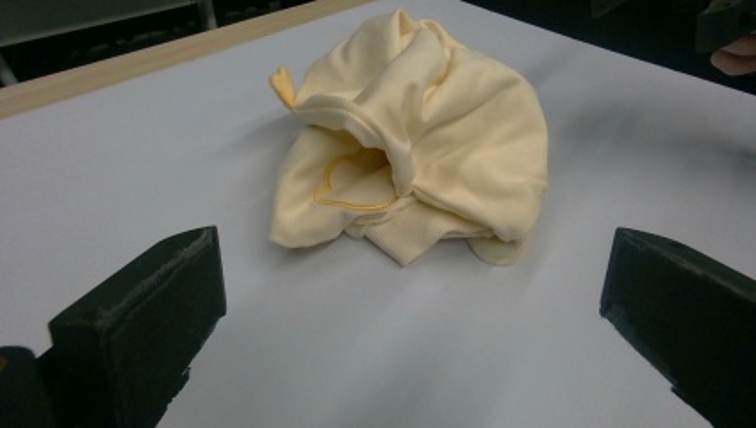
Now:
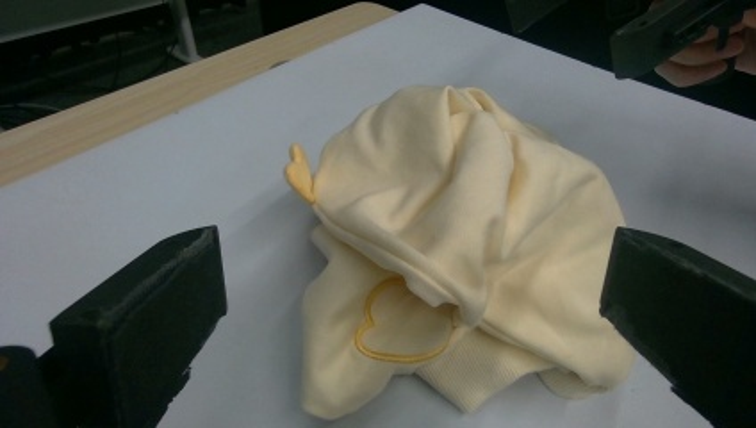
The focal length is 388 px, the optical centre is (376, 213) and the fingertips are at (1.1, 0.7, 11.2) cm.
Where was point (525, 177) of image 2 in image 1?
[452, 70]
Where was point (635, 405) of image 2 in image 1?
[550, 272]
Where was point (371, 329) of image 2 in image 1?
[328, 192]
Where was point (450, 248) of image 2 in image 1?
[377, 100]
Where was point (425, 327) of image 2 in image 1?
[371, 191]
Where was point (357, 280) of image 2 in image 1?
[318, 150]
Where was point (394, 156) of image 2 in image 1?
[357, 68]
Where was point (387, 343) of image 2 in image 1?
[339, 198]
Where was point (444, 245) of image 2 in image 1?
[373, 98]
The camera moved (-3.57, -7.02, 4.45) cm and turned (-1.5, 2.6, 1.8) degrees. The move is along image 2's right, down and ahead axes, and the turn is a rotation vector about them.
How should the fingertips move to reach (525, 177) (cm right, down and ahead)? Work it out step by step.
In image 1: (452, 70)
Lens distortion: small
Corrected for the turn = (452, 70) rotated by (1.5, -2.6, -1.8) degrees = (430, 57)
Parallax in y = 57 - 177 = -120 px
Pixels from centre = 57 - 213 = -156 px
Depth = (focal length · move down - pixels from centre · move ahead) / parallax = (388 · (-7.02) - (-156) · 4.45) / (-120) = (-2723.76 - (-694.2)) / (-120) = -2029.56 / (-120) = 16.9 cm
Right of the camera = (x - centre x) · depth / focal length = (525 - 376) · 16.9 / 388 = 6.5 cm
Down from the camera = (y - centre y) · depth / focal length = (177 - 213) · 16.9 / 388 = -1.6 cm
From the fingertips = (right, down, depth) - fingertips = (6.5, -1.6, 16.9) - (1.1, 0.7, 11.2) = (5.4, -2.3, 5.7) cm
Would the fingertips close on that exact spot? no
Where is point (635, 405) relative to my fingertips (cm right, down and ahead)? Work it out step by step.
In image 1: (550, 272)
Lens distortion: small
Corrected for the turn = (550, 272) rotated by (1.5, -2.6, -1.8) degrees = (530, 256)
Parallax in y = 256 - 405 = -149 px
Pixels from centre = 256 - 213 = 43 px
Depth = (focal length · move down - pixels from centre · move ahead) / parallax = (388 · (-7.02) - 43 · 4.45) / (-149) = (-2723.76 - 191.35) / (-149) = -2915.11 / (-149) = 19.6 cm
Right of the camera ≈ 13.3 cm
Down from the camera ≈ 9.9 cm
From the fingertips = (right, down, depth) - fingertips = (13.3, 9.9, 19.6) - (1.1, 0.7, 11.2) = (12.2, 9.2, 8.4) cm
Would the fingertips close on that exact spot? no
